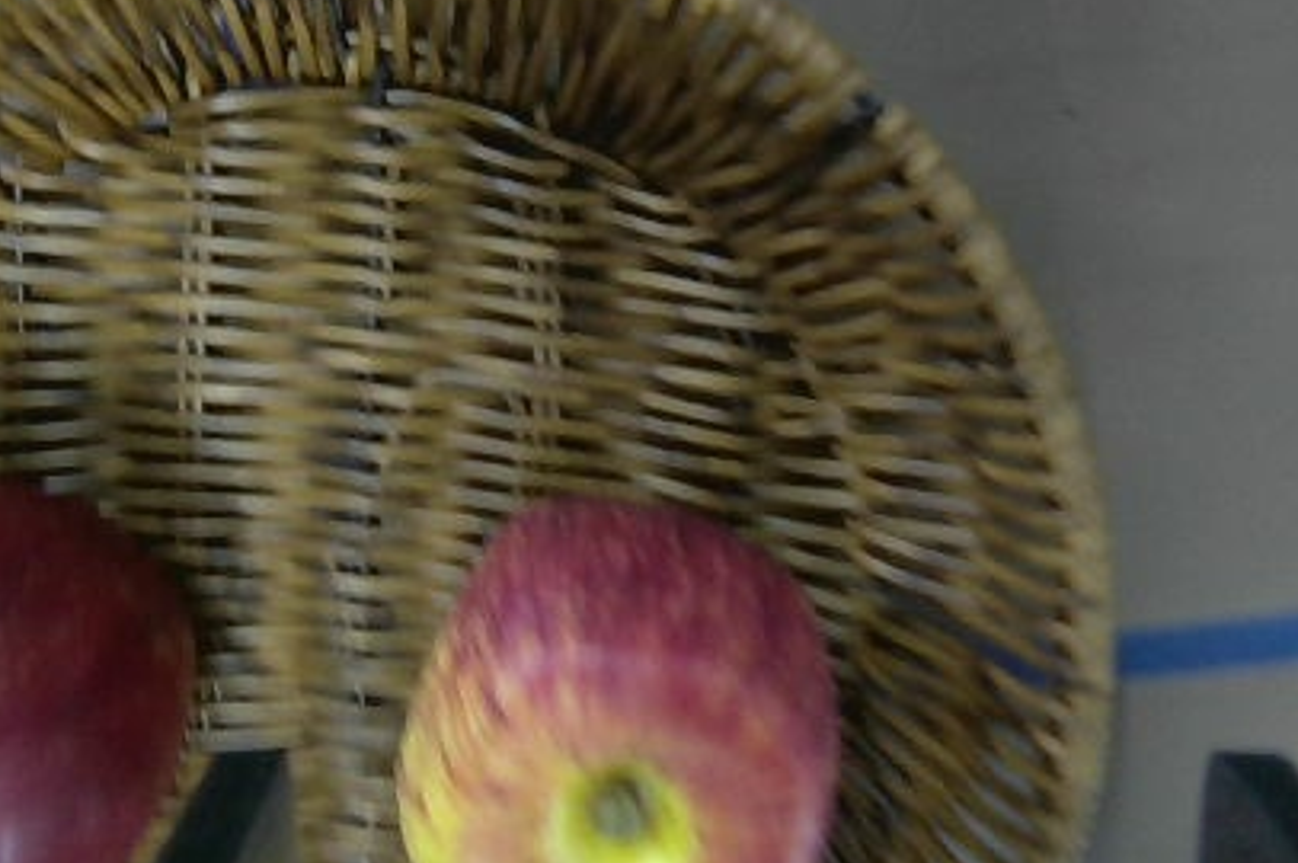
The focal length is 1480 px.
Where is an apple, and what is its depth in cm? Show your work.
Position in the image: (618, 771)
Opposite edges: (417, 693), (832, 797)
Size in the image = √((832 − 417)² + (797 − 693)²) = 428 px
Physical size ≈ 6.3 cm
Depth = focal length × physical size / size in the image = 1480 × 6.3 / 428 = 21.8 cm
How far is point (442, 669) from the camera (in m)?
0.22
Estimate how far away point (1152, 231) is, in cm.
25.5
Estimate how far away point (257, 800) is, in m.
0.14
